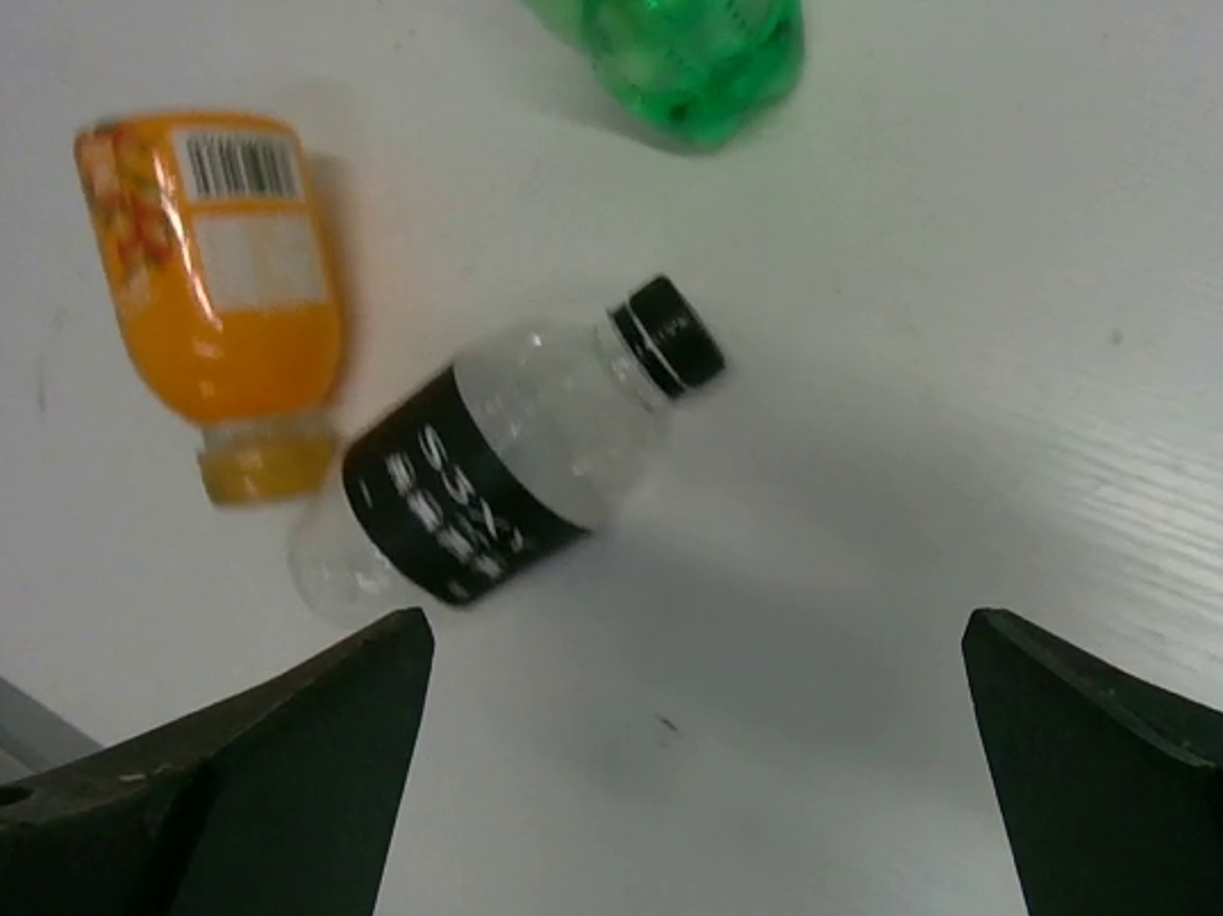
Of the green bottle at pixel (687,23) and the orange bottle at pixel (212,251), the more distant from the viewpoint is the orange bottle.
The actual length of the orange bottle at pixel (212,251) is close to 0.116 meters.
